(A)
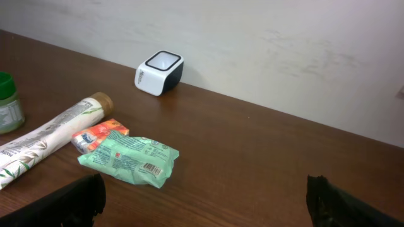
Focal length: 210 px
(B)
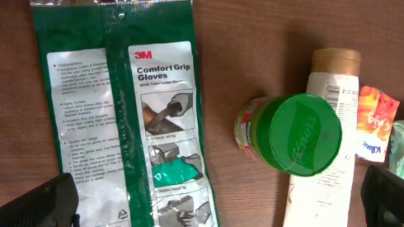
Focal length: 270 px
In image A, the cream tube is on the left.
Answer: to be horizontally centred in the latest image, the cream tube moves left.
